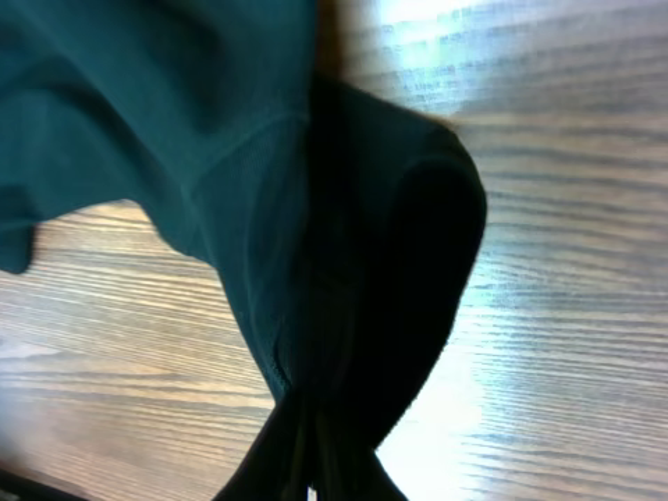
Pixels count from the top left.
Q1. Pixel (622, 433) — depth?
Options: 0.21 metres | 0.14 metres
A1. 0.21 metres

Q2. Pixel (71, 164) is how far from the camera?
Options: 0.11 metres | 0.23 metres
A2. 0.23 metres

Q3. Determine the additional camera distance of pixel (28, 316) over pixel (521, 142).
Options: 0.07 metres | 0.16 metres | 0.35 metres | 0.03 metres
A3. 0.16 metres

